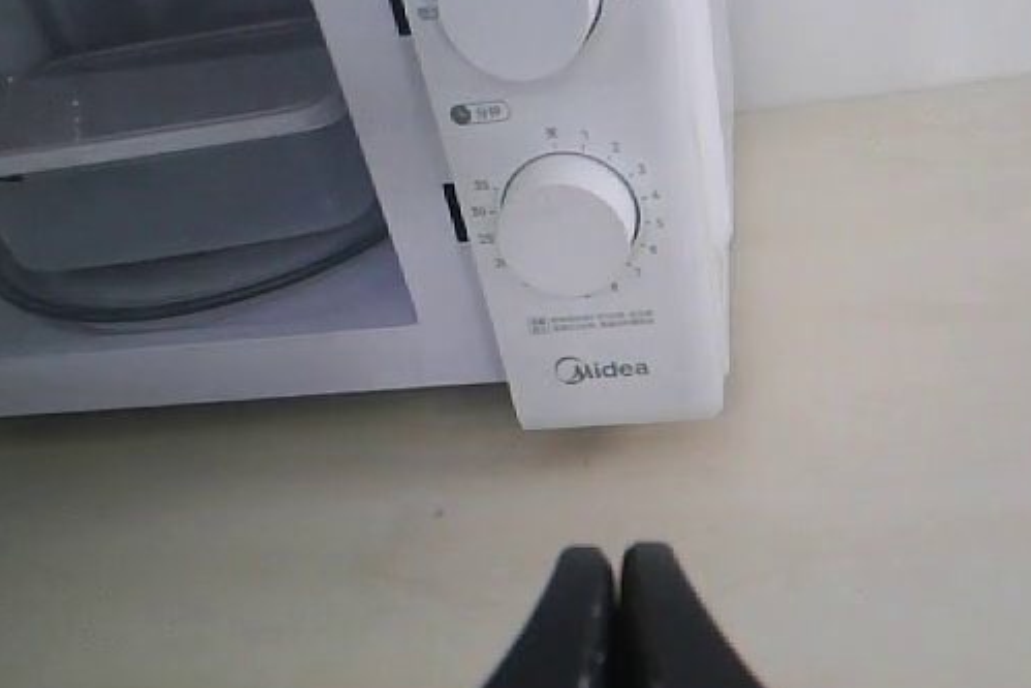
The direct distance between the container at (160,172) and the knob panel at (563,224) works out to 247 mm.
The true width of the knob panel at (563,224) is 44 mm.
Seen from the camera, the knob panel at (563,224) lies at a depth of 326 mm.
